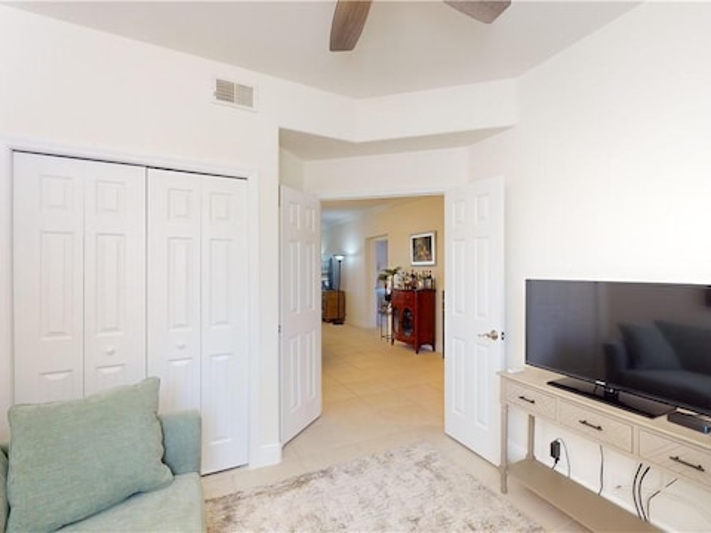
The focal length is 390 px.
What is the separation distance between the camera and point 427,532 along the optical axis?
194 cm

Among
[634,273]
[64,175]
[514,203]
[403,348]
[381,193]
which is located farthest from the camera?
[403,348]

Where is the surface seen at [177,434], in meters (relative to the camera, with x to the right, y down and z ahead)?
(-0.78, 0.74, 1.76)

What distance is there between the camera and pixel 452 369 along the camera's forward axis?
3.00 metres

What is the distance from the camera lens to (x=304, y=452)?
2.85m

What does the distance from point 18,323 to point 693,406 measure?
3174 mm

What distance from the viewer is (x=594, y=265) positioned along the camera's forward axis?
2.08 m

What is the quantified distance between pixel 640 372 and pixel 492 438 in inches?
48.5

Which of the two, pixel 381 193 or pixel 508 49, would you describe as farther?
pixel 381 193

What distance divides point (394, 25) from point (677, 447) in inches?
92.9

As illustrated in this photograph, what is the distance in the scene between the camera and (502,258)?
2.51 meters

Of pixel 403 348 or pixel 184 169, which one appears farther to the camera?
pixel 403 348

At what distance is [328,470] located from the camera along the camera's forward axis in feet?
8.41

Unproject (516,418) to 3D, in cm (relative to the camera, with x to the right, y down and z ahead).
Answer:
(112, 105, 261)

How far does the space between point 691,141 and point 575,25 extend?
891mm

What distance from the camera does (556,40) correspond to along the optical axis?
2163 mm

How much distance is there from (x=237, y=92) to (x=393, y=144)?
3.87 feet

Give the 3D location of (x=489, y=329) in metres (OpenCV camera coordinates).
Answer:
(0.93, 0.43, 2.60)

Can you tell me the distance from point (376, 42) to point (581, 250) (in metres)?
1.70

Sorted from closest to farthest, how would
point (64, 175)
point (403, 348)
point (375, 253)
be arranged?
point (64, 175) < point (403, 348) < point (375, 253)

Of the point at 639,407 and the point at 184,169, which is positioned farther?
the point at 184,169

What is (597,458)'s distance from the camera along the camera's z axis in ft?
6.79

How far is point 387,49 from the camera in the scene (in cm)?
232
